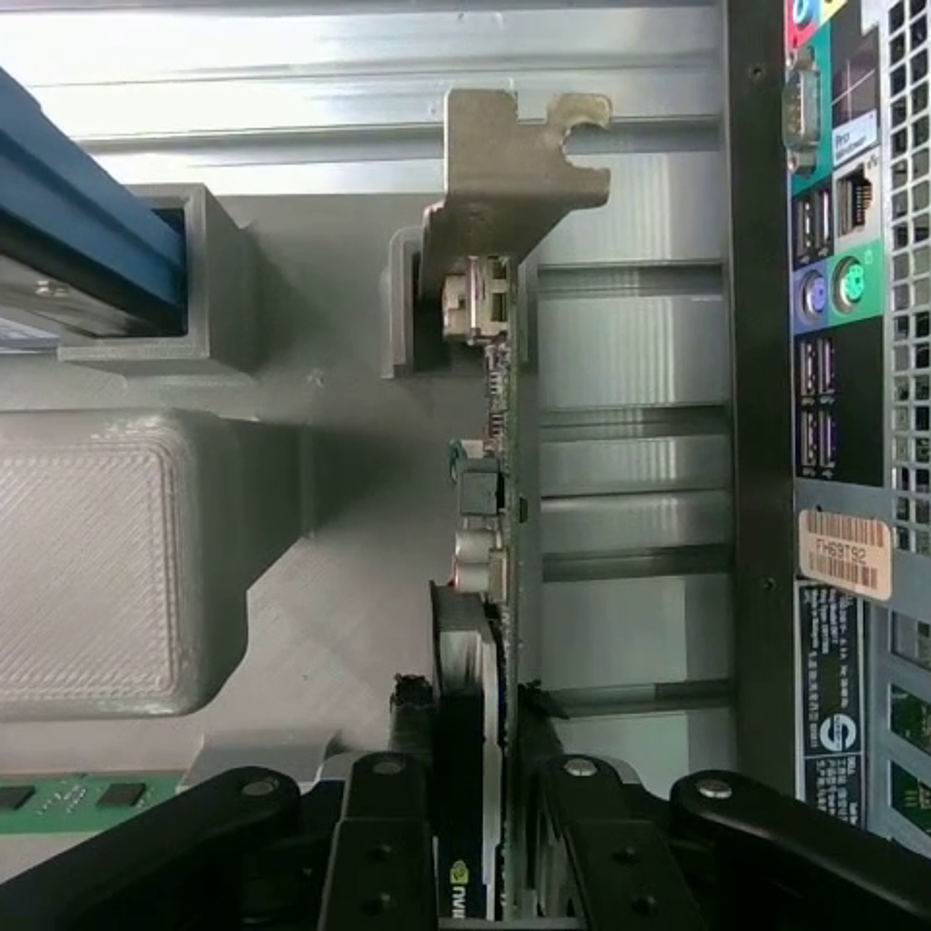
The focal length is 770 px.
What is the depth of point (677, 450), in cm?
21.7
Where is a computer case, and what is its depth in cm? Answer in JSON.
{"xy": [769, 386], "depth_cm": 19.9}
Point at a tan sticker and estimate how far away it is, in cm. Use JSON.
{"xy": [846, 555], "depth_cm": 17.8}
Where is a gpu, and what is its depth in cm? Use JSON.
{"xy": [497, 485], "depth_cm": 14.3}
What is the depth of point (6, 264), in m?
0.106
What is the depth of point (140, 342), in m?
0.167
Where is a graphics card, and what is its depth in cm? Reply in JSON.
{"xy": [474, 776], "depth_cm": 13.0}
